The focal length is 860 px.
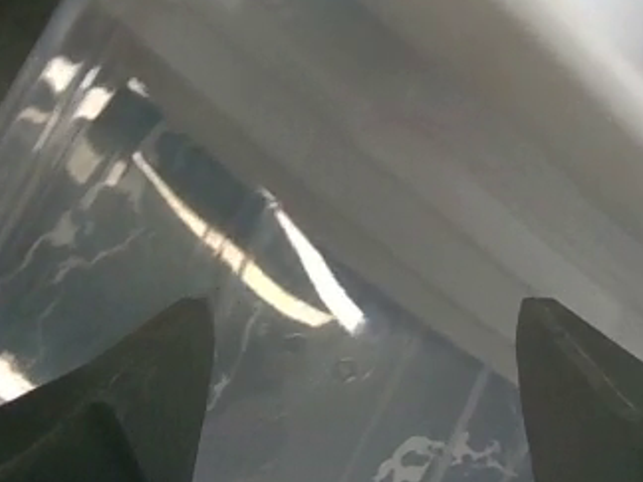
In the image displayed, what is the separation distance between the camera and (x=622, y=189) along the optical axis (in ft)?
0.41

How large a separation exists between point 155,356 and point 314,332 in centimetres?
21.6

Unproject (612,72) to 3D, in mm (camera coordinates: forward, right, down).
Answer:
(110, 38, -22)

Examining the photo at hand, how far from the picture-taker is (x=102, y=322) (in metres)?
0.31

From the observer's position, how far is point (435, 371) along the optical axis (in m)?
0.34

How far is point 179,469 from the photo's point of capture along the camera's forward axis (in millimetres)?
129

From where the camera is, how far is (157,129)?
31.6 cm

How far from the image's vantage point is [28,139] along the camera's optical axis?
305mm

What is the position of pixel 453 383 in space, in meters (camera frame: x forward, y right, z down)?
(0.342, 0.053, 0.056)

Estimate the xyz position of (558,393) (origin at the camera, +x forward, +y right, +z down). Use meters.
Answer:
(0.116, 0.032, 0.021)

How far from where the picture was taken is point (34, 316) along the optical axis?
305 mm

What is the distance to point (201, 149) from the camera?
0.32m

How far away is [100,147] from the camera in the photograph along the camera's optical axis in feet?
1.02
